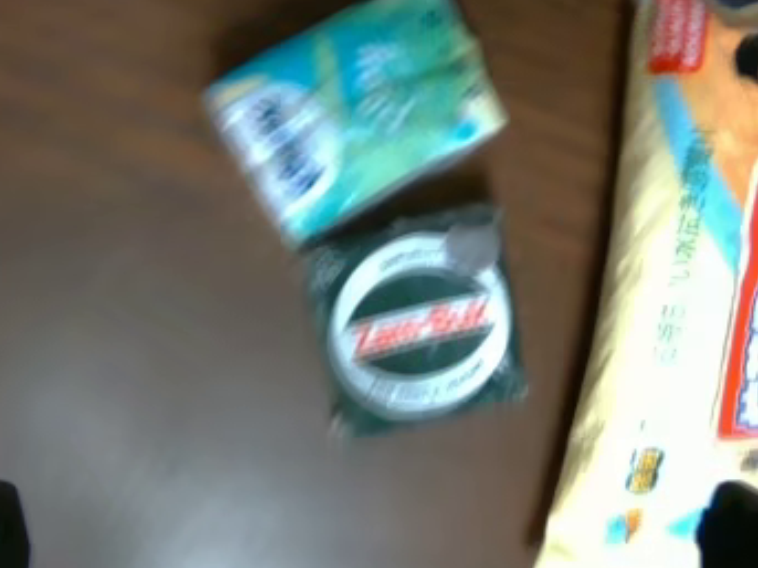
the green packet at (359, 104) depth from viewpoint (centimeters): 20.2
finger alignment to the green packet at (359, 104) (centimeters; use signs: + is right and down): 0.1, -2.5
